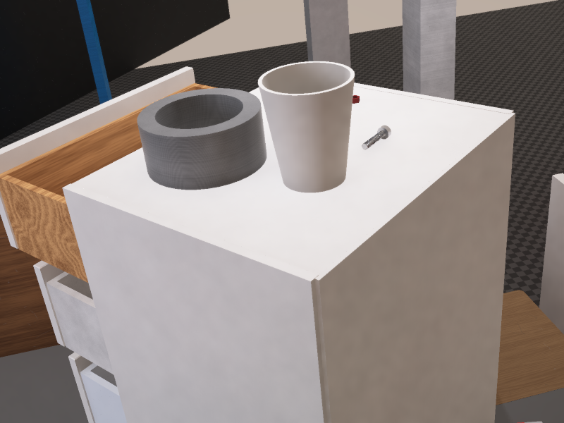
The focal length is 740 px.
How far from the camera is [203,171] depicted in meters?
0.598

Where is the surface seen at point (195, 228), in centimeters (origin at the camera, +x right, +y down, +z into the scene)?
(-6.5, 1.2, 55.3)

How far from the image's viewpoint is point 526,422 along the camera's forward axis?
965 mm

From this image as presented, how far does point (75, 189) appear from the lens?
0.627m

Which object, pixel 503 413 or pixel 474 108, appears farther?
pixel 503 413

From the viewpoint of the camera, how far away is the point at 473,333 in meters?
0.738

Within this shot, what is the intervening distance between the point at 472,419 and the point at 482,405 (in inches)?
0.96

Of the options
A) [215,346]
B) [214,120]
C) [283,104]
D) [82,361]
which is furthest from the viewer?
[82,361]

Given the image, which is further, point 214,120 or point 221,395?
point 214,120

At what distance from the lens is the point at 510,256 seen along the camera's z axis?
9.206 feet

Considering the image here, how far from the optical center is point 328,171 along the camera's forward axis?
0.574m

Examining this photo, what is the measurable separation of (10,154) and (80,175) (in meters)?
0.085

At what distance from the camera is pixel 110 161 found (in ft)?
2.761

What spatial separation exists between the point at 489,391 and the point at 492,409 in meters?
0.040

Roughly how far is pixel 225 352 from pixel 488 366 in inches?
13.95

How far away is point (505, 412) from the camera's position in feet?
3.286

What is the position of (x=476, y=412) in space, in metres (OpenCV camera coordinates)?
(0.214, 0.222, 0.810)
